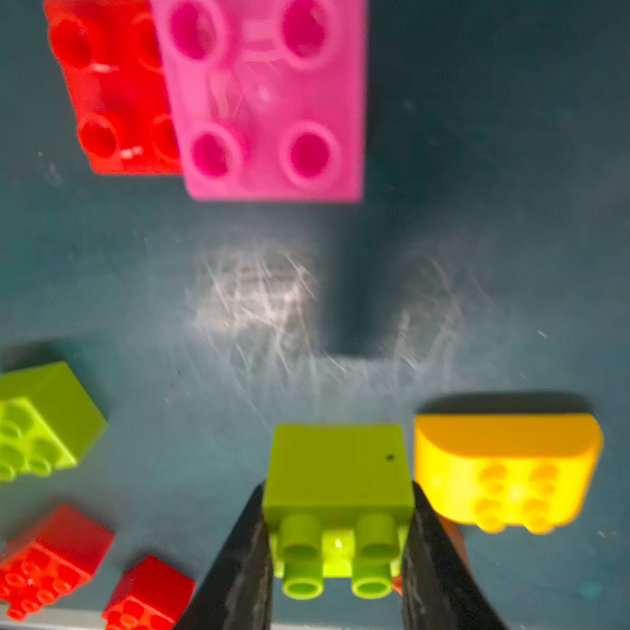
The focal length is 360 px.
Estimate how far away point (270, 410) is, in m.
0.146
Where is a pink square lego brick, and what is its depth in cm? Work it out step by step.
Pixel: (263, 44)
Edge pixels: (168, 91), (364, 91)
Size in pixels = 364 - 168 = 196 px
True size ≈ 3.2 cm
Depth = focal length * true size / size in pixels = 360 * 3.2 / 196 = 5.9 cm
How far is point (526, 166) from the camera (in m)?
0.098
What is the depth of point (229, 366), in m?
0.137
